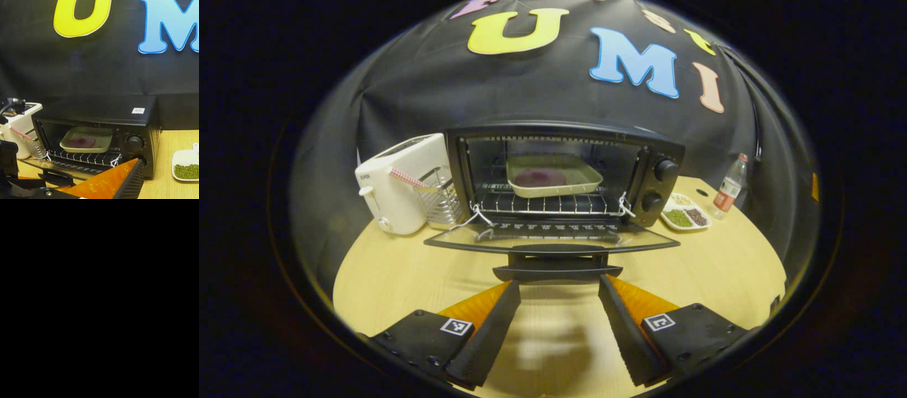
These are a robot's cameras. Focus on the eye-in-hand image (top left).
| depth order the spot at 107,68 vs the spot at 172,43 - farther | The spot at 107,68 |
| depth of the spot at 191,173 | 378mm |
| range the spot at 144,87 to the spot at 143,35 | 230mm |
| closer to viewer the spot at 143,35 vs the spot at 67,9 | The spot at 143,35 |
| the spot at 107,68 to the spot at 191,173 straight line | 531mm |
| distance camera to the spot at 144,87 | 672mm |
